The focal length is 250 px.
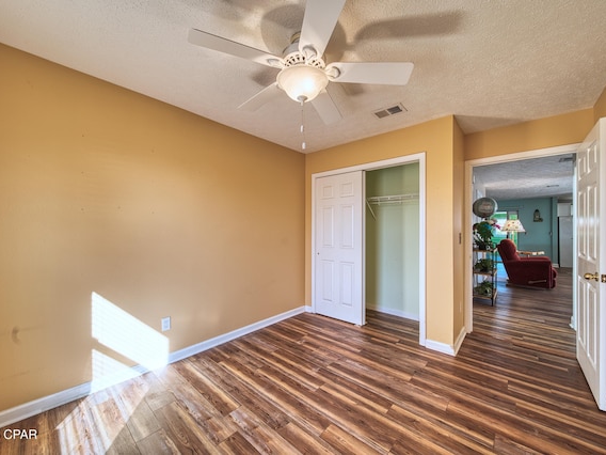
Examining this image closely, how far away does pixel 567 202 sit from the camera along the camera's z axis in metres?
8.51

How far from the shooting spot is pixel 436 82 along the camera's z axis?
204cm

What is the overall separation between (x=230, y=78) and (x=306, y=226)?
241 cm

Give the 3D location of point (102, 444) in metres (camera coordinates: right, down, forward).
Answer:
(-1.22, 1.32, 1.54)

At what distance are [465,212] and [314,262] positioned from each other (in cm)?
212

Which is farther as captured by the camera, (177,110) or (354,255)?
(354,255)

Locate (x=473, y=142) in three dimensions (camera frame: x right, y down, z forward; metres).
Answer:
(2.05, -1.02, 3.05)

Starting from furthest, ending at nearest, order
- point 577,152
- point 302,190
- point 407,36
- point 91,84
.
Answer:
point 302,190 → point 577,152 → point 91,84 → point 407,36

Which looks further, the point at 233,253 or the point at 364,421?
the point at 233,253

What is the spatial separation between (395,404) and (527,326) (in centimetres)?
272

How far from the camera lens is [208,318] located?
9.06 ft

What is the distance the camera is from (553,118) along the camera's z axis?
2590 mm

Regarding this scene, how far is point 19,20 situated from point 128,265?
5.60 feet

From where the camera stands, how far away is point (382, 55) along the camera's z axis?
5.65 feet

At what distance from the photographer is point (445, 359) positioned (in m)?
2.54

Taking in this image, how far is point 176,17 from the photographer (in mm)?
1447

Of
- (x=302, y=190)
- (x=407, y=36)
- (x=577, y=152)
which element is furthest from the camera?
(x=302, y=190)

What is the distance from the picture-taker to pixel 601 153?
1755 mm

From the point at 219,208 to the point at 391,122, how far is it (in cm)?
214

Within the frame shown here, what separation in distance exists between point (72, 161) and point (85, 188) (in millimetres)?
210

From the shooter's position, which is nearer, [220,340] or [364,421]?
[364,421]

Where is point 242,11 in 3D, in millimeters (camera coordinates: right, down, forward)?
(-332, -1187, 1394)

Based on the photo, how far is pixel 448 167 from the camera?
2636 mm
